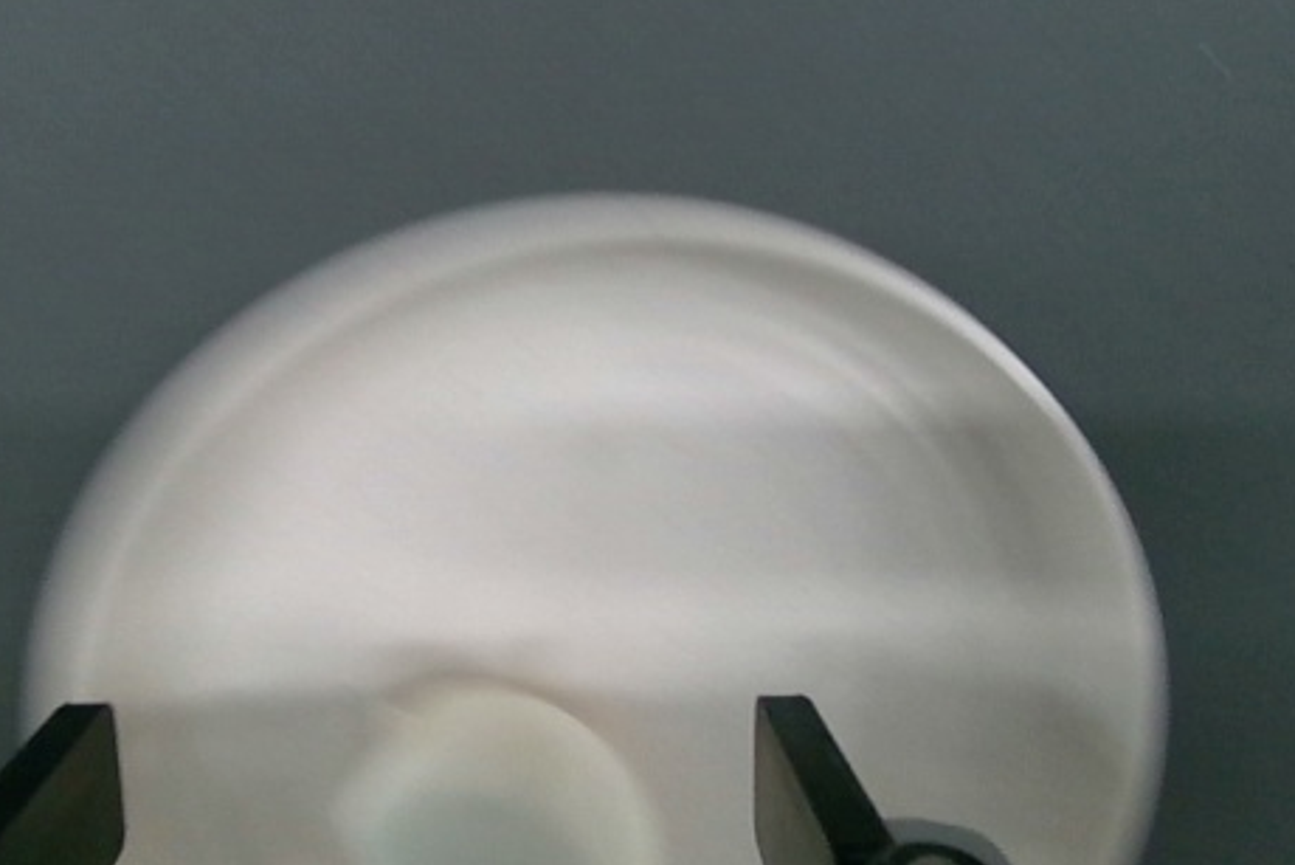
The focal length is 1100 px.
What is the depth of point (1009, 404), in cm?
20.9
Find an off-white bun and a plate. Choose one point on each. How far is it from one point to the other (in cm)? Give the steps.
Off-white bun: at (496, 843), depth ≈ 22.1 cm
Plate: at (727, 432), depth ≈ 20.8 cm
Offset in the image plane ≈ 9.5 cm
Depth offset = 22.1 - 20.8 = 1.3 cm
Distance = √(offset in the image plane² + depth offset²) = √(9.5² + 1.3²) = 9.6 cm
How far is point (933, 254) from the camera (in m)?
0.205
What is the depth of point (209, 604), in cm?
20.7
